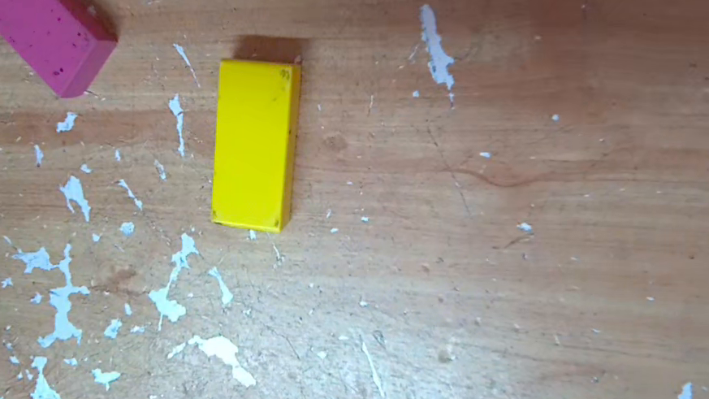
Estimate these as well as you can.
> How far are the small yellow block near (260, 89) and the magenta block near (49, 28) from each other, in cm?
It's about 9.0 cm.
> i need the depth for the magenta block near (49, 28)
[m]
It's 0.217 m away.
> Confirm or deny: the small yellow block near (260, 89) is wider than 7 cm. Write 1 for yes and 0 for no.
0
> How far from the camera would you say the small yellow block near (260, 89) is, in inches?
Estimated at 7.8 in.
